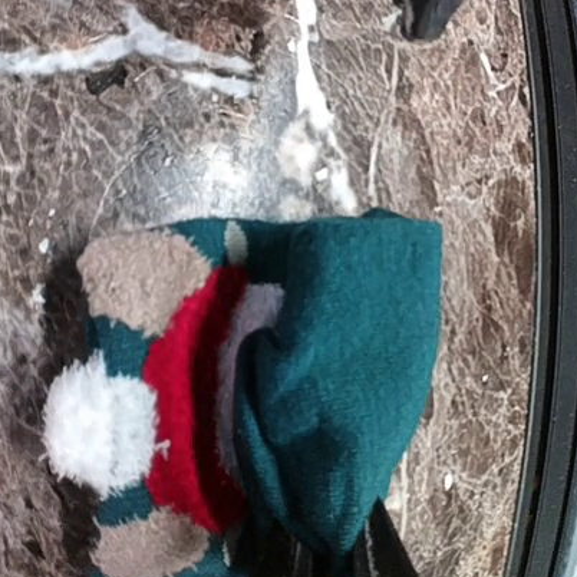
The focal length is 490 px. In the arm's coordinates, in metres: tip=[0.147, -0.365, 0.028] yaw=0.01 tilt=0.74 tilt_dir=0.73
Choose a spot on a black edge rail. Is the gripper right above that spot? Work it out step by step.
Black edge rail: at (564, 152)
Spot straight below the gripper: (290, 485)
Offset right in the image ~ 0.126 m
Offset up in the image ~ 0.094 m
Image right, in the arm's axes = (cos(yaw), sin(yaw)) = (cos(0.01), sin(0.01)) = (1.000, 0.010)
Image up, in the arm's axes = (-sin(yaw), cos(yaw)) = (-0.010, 1.000)
Move = offset right * image right + offset up * image up = 0.126 * (1.000, 0.010) + 0.094 * (-0.010, 1.000) = (0.125, 0.095) m
Target = tip + move = (0.147, -0.365) + (0.125, 0.095) = (0.272, -0.270) m
Length of the move = sqrt(0.125**2 + 0.095**2) = 0.157 m
Lined up (within 0.02 m)? 0.157 >= 0.02, so no
